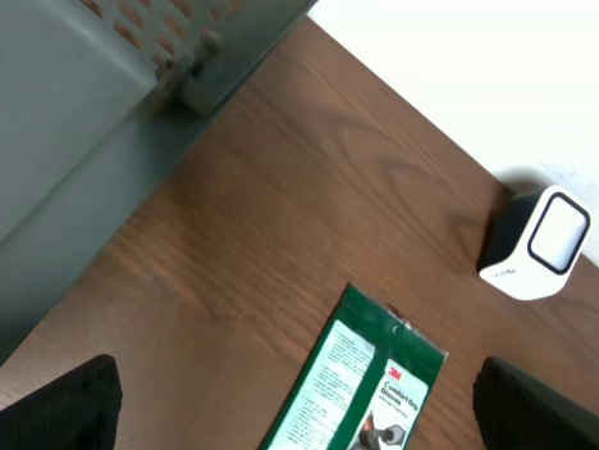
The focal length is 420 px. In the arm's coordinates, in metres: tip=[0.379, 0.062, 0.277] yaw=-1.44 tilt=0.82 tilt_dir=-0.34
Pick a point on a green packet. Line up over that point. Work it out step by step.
Green packet: at (357, 396)
Going straight down, the gripper lands at: (146, 349)
Error right in the picture ≈ 0.196 m
Error up in the picture ≈ -0.042 m
Picture right, in the arm's axes = (cos(yaw), sin(yaw)) = (cos(-1.44), sin(-1.44)) = (0.130, -0.991)
Picture up, in the arm's axes = (-sin(yaw), cos(yaw)) = (0.991, 0.130)
Move = error right × picture right + error up × picture up = 0.196 × (0.130, -0.991) + (-0.042) × (0.991, 0.130) = (-0.016, -0.200) m
Goal = tip + move = (0.379, 0.062) + (-0.016, -0.200) = (0.363, -0.138) m
Distance to move = √((-0.016)² + (-0.200)²) = 0.201 m
Lined up to begin with (within 0.02 m)? 0.201 ≥ 0.02, so no
